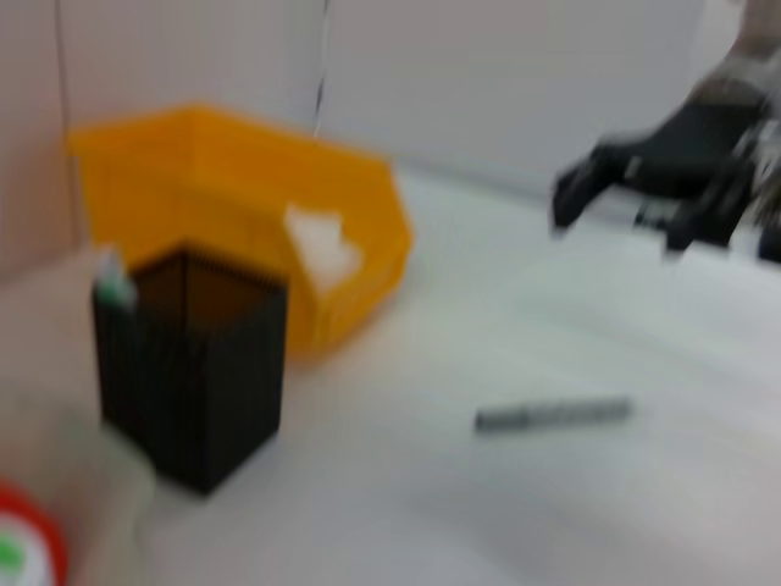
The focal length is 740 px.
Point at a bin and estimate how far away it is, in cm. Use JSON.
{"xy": [259, 167], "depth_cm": 61.1}
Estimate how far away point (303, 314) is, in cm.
48.3
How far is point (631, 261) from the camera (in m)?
0.744
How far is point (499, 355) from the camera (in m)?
0.565
